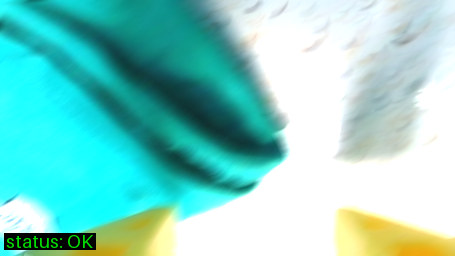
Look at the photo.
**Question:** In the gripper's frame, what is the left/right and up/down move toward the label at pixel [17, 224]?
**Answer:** Left by 103 mm / down by 43 mm

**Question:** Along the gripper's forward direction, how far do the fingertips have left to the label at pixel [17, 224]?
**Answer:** 39 mm

